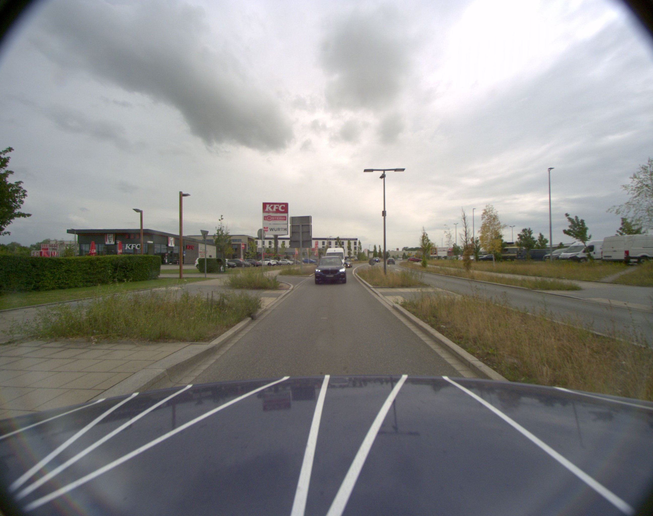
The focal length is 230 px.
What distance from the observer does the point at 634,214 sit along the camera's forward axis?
1352 centimetres

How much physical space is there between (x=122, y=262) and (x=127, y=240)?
4042cm

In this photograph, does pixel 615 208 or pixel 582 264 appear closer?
pixel 615 208

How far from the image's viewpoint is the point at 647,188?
12.5 m

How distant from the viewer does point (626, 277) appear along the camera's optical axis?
534 inches

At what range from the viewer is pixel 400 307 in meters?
7.39

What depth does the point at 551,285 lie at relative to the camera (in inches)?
414

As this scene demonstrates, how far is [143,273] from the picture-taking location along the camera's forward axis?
43.7ft

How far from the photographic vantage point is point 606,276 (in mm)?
15623

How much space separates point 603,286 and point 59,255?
2499 inches

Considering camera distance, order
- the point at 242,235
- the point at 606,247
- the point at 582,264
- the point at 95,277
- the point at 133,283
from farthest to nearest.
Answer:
the point at 242,235 > the point at 582,264 > the point at 606,247 > the point at 133,283 > the point at 95,277

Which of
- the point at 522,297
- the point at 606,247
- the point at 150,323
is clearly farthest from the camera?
the point at 606,247

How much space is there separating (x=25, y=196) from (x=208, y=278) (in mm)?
10025

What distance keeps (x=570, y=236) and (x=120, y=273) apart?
113 feet

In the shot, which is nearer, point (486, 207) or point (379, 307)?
point (379, 307)

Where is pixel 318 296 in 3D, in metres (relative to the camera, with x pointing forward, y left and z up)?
(9.87, 0.40, -1.55)

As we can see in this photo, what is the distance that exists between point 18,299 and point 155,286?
416cm

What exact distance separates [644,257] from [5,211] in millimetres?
37770

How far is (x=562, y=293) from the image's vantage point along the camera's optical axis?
34.1 ft

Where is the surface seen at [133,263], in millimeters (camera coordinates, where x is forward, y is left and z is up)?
(12648, 10723, -183)

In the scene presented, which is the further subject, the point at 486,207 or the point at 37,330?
the point at 486,207

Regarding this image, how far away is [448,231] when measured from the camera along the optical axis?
126 ft

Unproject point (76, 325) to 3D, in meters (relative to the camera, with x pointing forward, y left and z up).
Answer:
(4.42, 4.85, -1.24)
